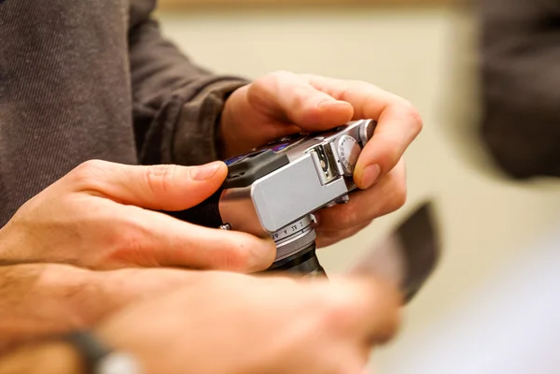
longest dimension the shutter speed dial -> Around 0.022 m long.
